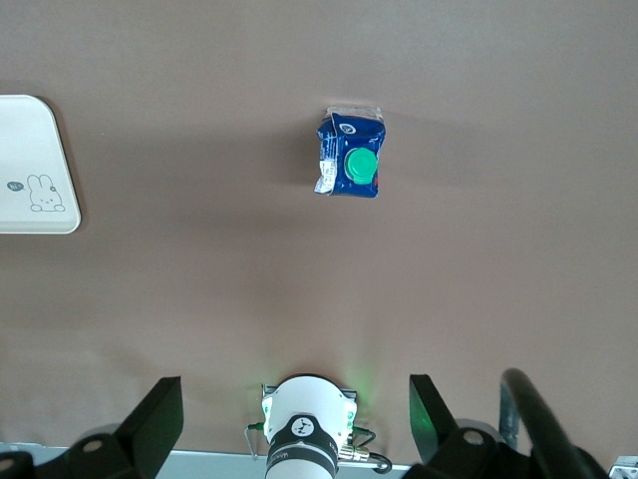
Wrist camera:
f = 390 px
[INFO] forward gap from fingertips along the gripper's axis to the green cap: 22.8 centimeters
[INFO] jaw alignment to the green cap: 5.3 centimeters right, 11.1 centimeters up
